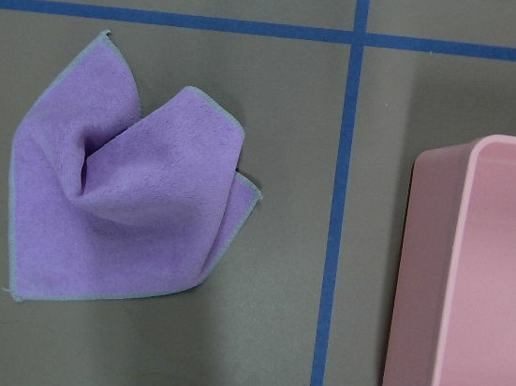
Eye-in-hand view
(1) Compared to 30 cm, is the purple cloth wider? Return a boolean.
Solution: False
